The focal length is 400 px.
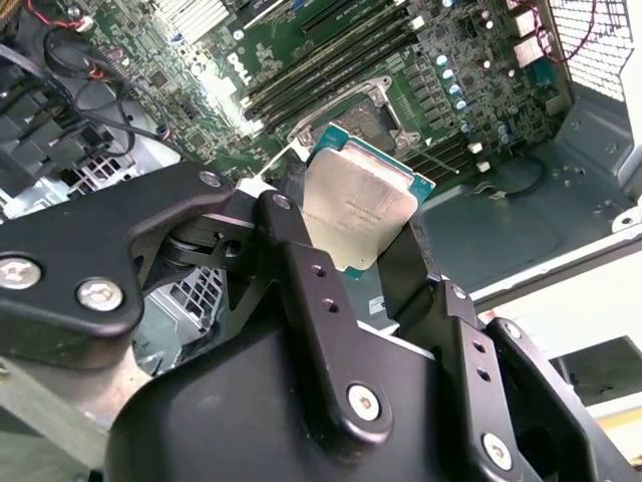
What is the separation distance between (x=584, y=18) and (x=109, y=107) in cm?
35.7

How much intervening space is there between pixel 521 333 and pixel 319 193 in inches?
3.08

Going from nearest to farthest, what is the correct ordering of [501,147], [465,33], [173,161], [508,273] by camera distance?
[508,273]
[465,33]
[501,147]
[173,161]

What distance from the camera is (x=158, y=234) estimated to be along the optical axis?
0.086 m

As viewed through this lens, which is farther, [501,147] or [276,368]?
[501,147]

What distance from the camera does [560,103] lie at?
309 mm

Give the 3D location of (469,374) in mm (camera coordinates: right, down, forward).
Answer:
(31, 28, 82)

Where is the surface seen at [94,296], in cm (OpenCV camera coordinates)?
(-3.4, 0.9, 6.1)

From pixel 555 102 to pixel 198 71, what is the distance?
287 mm

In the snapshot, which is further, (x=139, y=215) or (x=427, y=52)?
(x=427, y=52)

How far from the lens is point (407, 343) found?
93 millimetres

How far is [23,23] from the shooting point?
0.307m

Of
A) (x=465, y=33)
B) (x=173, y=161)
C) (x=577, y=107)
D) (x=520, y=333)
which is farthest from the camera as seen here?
(x=173, y=161)

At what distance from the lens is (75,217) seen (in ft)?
0.235

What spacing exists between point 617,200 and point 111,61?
38.4cm

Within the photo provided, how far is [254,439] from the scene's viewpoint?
55mm

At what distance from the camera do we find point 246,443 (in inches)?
2.13

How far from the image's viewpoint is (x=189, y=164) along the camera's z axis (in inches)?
4.13

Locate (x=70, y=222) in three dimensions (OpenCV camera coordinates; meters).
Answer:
(-0.044, -0.003, 0.070)

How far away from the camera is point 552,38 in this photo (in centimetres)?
27.9

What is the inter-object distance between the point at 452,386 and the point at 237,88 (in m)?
0.315

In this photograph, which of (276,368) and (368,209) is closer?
(276,368)

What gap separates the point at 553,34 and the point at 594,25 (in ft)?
0.182
